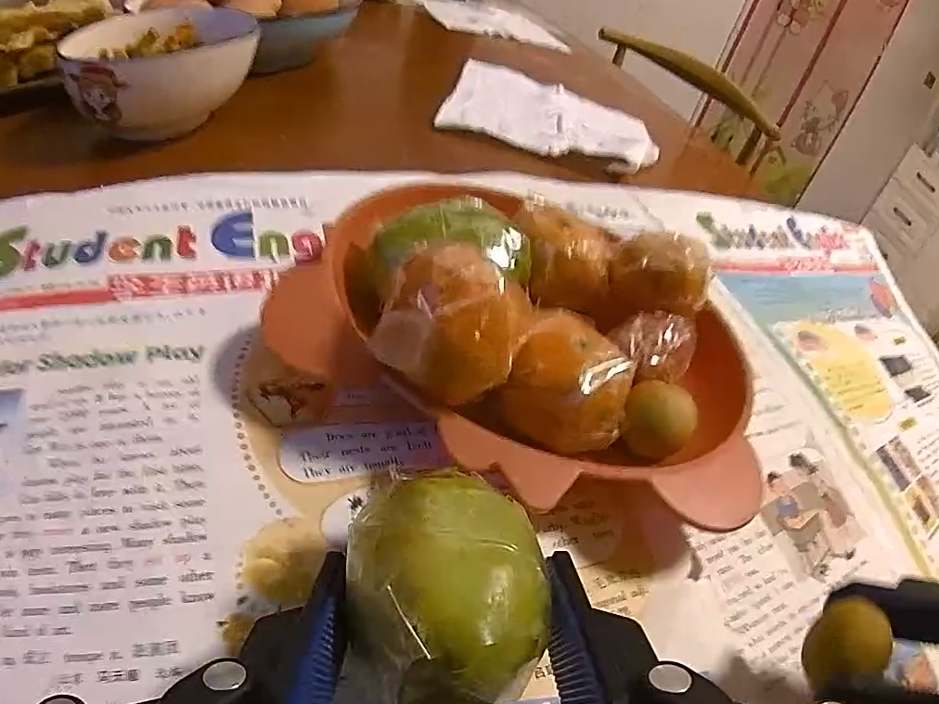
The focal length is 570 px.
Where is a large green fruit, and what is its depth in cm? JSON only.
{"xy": [446, 579], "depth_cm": 9.4}
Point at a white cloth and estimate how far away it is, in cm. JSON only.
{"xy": [462, 18], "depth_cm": 55.6}
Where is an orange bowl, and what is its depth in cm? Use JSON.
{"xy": [317, 319], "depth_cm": 15.6}
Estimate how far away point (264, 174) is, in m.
0.229
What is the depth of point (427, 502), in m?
0.106
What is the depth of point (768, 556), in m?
0.174
